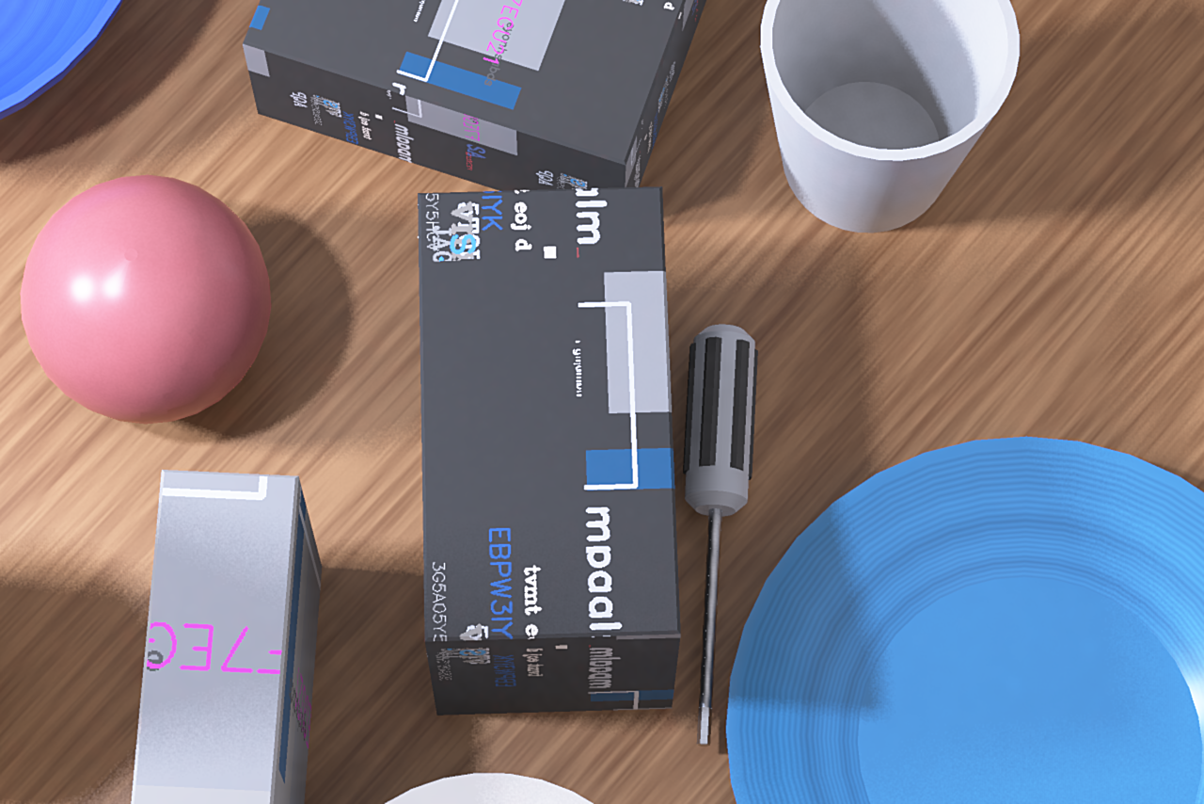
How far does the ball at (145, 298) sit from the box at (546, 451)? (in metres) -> ~0.115 m
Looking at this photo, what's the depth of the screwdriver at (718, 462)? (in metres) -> ~0.912 m
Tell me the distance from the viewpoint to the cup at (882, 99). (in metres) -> ~0.961 m
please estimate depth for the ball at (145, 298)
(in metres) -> ~0.876 m
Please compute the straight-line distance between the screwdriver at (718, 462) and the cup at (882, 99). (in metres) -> ~0.124 m
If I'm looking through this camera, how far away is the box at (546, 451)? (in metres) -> ~0.847 m
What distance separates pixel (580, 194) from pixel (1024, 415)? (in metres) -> ~0.151 m
